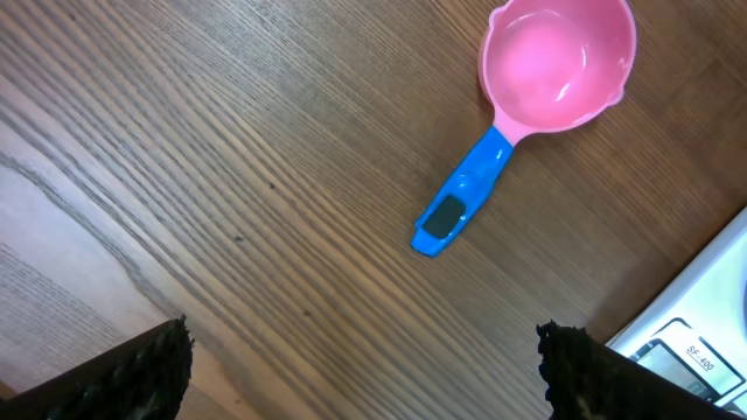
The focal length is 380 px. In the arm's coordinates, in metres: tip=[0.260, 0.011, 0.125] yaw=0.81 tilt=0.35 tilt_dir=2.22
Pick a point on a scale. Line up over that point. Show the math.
Scale: at (683, 338)
Where the gripper would land: (360, 240)
Gap right in the picture: about 0.196 m
Gap up in the picture: about -0.058 m
Picture right, in the arm's axes = (cos(yaw), sin(yaw)) = (cos(0.81), sin(0.81)) = (0.689, 0.724)
Picture up, in the arm's axes = (-sin(yaw), cos(yaw)) = (-0.724, 0.689)
Move = gap right * picture right + gap up * picture up = 0.196 * (0.689, 0.724) + (-0.058) * (-0.724, 0.689) = (0.177, 0.102) m
Goal = tip + move = (0.260, 0.011) + (0.177, 0.102) = (0.437, 0.113) m
Distance to move = sqrt(0.177^2 + 0.102^2) = 0.204 m
Lined up before moving (within 0.02 m)? 0.204 >= 0.02, so no
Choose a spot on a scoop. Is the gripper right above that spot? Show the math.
Scoop: at (558, 42)
Where the gripper would land: (360, 240)
Gap right in the picture: about 0.110 m
Gap up in the picture: about 0.115 m
Picture right, in the arm's axes = (cos(yaw), sin(yaw)) = (cos(0.81), sin(0.81)) = (0.689, 0.724)
Picture up, in the arm's axes = (-sin(yaw), cos(yaw)) = (-0.724, 0.689)
Move = gap right * picture right + gap up * picture up = 0.110 * (0.689, 0.724) + 0.115 * (-0.724, 0.689) = (-0.007, 0.159) m
Goal = tip + move = (0.260, 0.011) + (-0.007, 0.159) = (0.253, 0.170) m
Distance to move = sqrt((-0.007)^2 + 0.159^2) = 0.159 m
Lined up (within 0.02 m)? 0.159 >= 0.02, so no
